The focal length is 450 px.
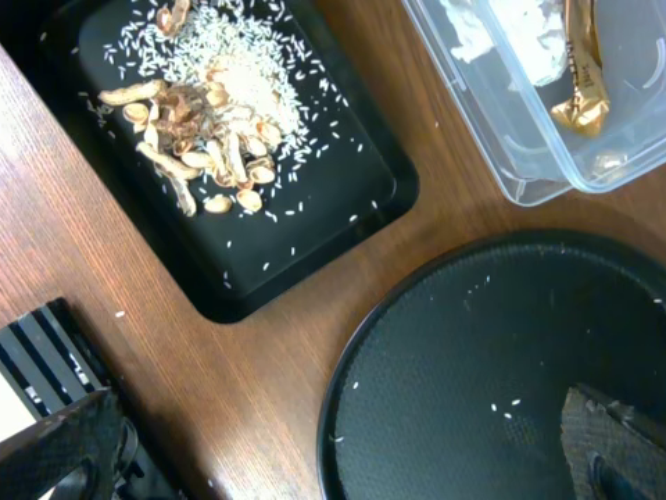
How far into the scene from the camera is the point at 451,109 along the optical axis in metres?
0.354

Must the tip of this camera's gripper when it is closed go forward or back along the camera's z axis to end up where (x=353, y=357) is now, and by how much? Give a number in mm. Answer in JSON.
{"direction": "forward", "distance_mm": 279}

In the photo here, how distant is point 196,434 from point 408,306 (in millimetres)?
210

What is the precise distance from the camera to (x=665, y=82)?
35.3 centimetres

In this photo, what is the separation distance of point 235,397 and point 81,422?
1.036 ft

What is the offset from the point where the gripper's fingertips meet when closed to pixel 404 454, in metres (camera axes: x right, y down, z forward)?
(0.061, 0.145, 0.296)

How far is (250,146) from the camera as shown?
347mm

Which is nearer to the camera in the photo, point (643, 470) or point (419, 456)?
point (643, 470)

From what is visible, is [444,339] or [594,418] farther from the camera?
[444,339]

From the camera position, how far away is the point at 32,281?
36.1 cm

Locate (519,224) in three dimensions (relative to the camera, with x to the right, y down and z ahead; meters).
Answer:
(0.155, -0.021, 0.369)

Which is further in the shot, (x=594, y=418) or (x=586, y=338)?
(x=586, y=338)

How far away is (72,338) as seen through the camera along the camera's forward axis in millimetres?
354

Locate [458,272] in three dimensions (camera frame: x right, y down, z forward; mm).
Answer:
(103, 19, 365)

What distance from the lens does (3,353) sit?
35.0 cm

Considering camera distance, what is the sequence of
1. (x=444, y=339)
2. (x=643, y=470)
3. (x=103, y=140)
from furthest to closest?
1. (x=444, y=339)
2. (x=103, y=140)
3. (x=643, y=470)

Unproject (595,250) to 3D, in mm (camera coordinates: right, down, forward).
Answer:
(220, 1, 368)

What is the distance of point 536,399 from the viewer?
38.9 cm

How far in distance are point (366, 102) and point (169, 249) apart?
0.186 m

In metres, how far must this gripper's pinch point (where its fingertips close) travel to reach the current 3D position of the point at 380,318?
0.279

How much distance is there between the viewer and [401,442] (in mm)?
389

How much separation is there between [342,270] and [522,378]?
185mm

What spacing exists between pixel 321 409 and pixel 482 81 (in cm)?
29.6

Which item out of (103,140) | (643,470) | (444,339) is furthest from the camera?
(444,339)

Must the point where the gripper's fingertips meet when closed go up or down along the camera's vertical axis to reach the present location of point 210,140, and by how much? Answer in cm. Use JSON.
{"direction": "up", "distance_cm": 11.6}

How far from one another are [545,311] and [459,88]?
0.199 metres

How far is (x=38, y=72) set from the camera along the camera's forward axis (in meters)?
0.320
